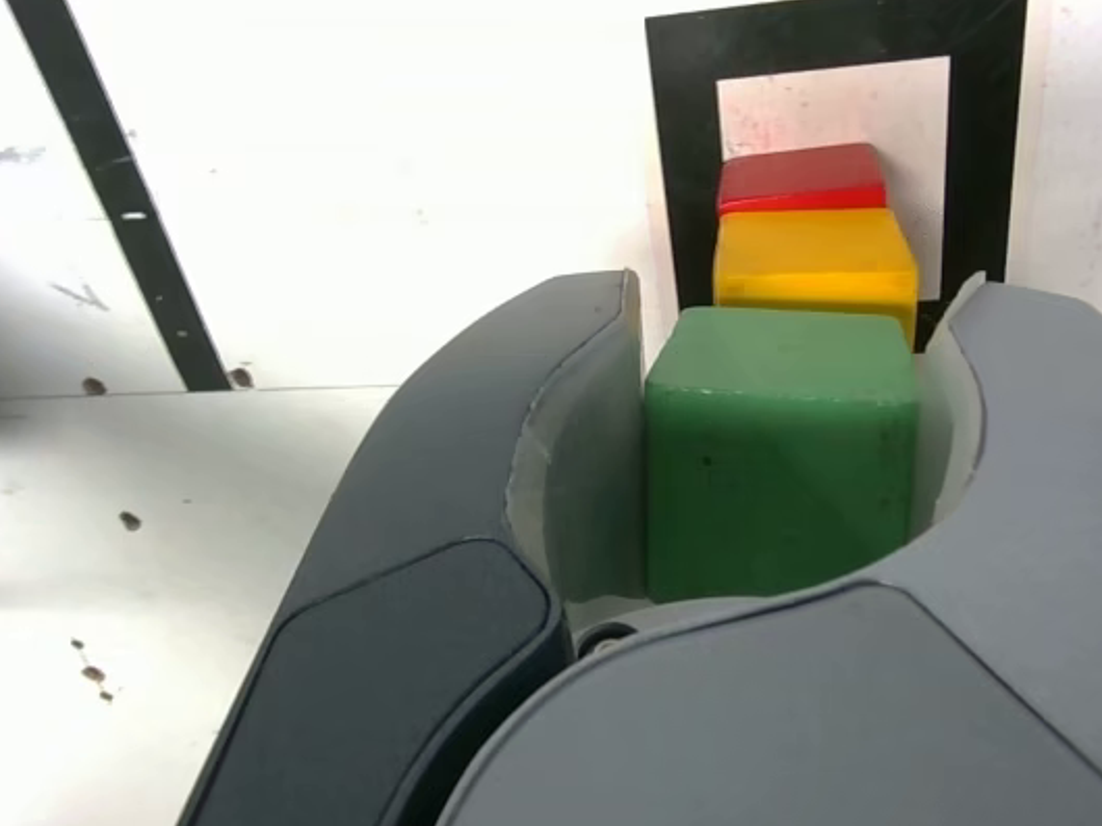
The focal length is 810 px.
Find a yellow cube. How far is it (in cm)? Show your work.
Position in the image: (826, 261)
Opposite edges: (718, 249), (918, 278)
Span in pixels = √((918 - 718)² + (278 - 249)²) = 202 px
Physical span ≈ 4.3 cm
Distance from the camera = focal length · physical span / span in pixels = 810 · 4.3 / 202 = 17.2 cm
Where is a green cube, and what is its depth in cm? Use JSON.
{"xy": [784, 498], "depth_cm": 12.0}
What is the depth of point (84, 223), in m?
0.28
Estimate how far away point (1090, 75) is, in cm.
21.0
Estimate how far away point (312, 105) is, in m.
0.24
